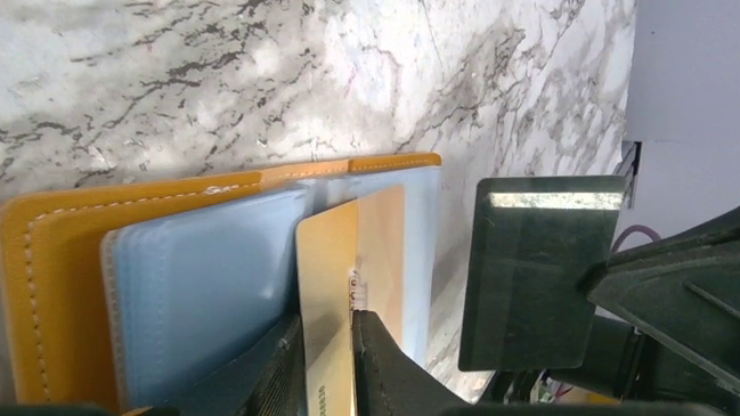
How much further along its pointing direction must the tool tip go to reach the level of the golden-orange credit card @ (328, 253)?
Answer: 0.4 inches
